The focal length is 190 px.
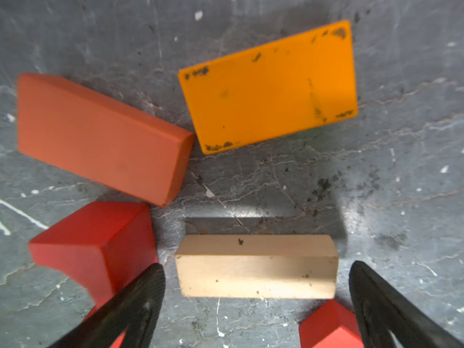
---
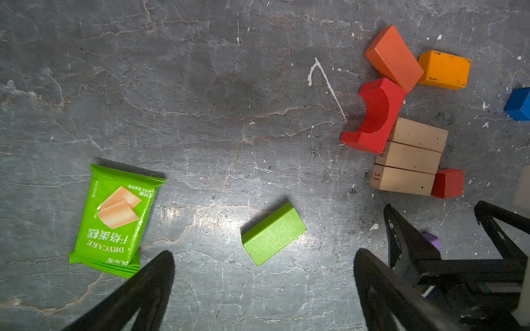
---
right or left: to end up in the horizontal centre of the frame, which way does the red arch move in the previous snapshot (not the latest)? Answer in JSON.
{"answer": "right"}

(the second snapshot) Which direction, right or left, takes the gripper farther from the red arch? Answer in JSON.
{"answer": "left"}

